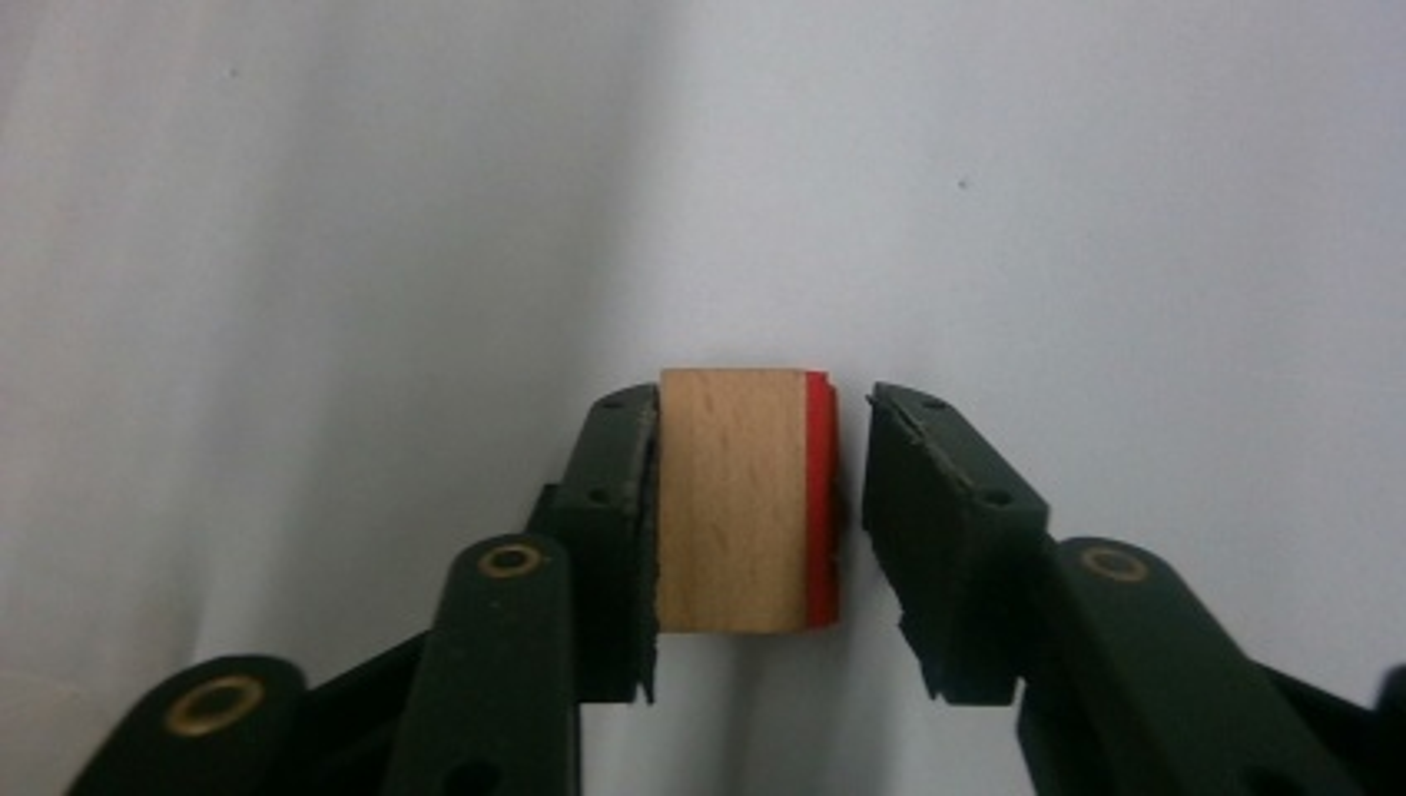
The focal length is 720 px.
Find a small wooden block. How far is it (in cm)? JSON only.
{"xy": [744, 419], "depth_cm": 9.5}
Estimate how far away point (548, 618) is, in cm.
5.8
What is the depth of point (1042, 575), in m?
0.068
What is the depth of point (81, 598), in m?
0.114
